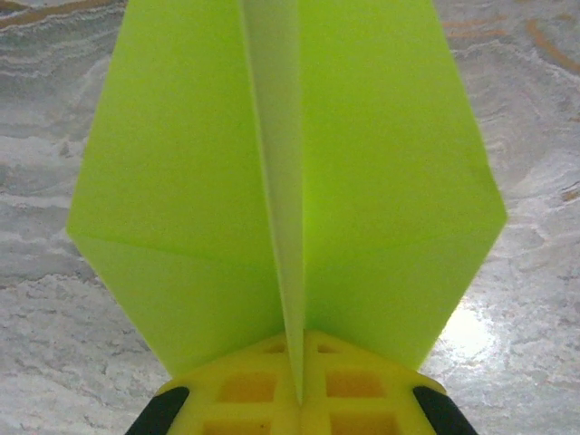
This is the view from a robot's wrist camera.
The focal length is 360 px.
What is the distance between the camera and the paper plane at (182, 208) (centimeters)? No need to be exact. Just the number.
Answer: 8
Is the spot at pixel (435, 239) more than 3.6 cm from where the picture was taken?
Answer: yes
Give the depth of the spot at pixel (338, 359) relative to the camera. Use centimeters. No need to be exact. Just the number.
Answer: 7
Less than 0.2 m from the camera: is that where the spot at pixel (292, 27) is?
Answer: yes
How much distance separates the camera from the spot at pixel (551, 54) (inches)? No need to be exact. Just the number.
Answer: 4
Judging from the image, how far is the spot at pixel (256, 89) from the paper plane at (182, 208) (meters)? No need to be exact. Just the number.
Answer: 0.03
